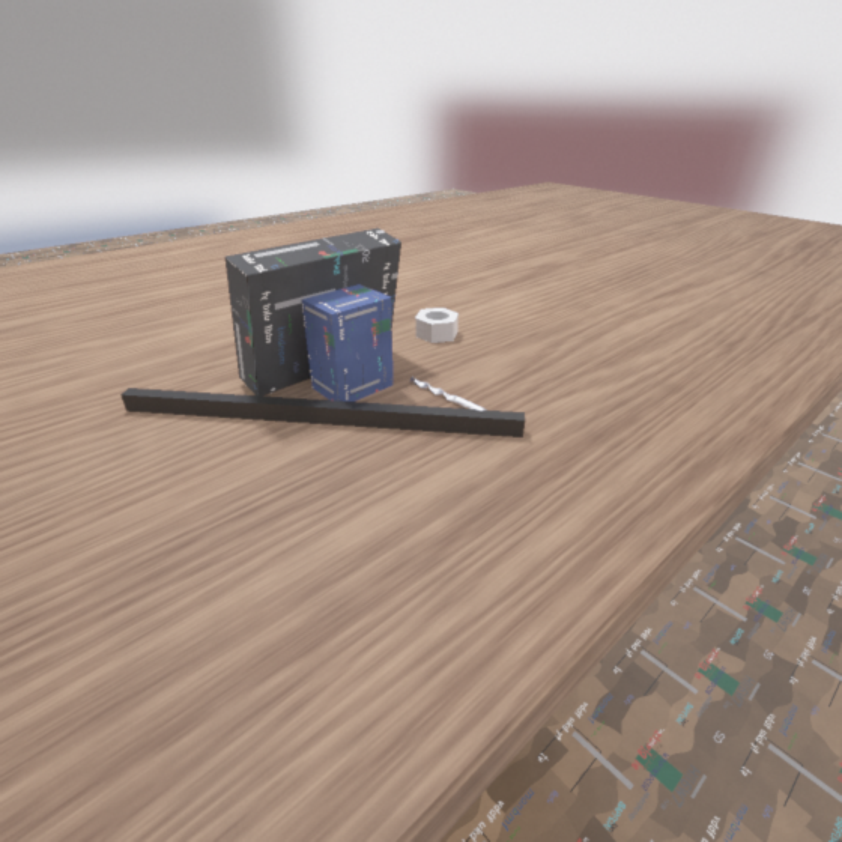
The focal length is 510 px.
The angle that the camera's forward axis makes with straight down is 57°.
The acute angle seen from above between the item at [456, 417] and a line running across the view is 6°.
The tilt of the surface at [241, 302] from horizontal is 90°.
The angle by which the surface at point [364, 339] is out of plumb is 0°.
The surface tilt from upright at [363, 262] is 11°.
